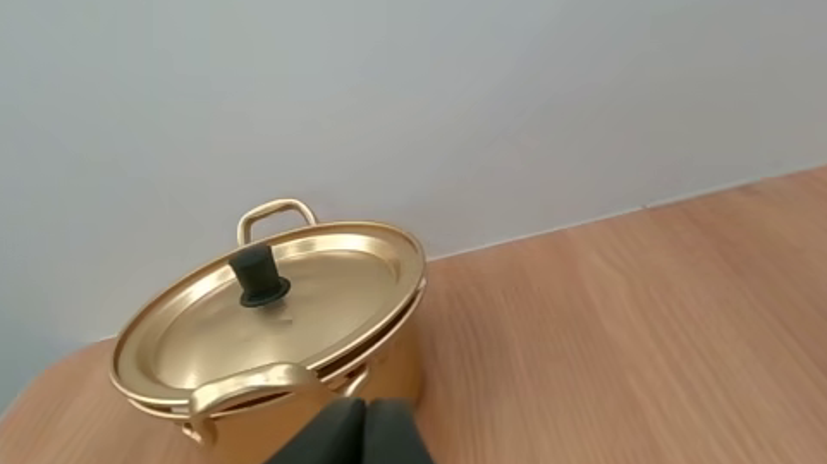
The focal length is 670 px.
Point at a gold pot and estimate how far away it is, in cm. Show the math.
Pixel: (294, 323)
Opposite edges: (191, 435), (410, 236)
Apparent span = √((410 - 191)² + (435 - 236)²) = 296 px
True span ≈ 15.5 cm
Depth = focal length · true span / apparent span = 670 · 15.5 / 296 = 35.1 cm
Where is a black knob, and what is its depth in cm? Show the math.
Pixel: (255, 267)
Opposite edges: (243, 249), (269, 302)
Apparent span = √((269 - 243)² + (302 - 249)²) = 59 px
True span ≈ 3.0 cm
Depth = focal length · true span / apparent span = 670 · 3.0 / 59 = 34.1 cm
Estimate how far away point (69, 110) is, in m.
0.448
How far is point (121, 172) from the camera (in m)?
0.472
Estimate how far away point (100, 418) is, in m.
0.439
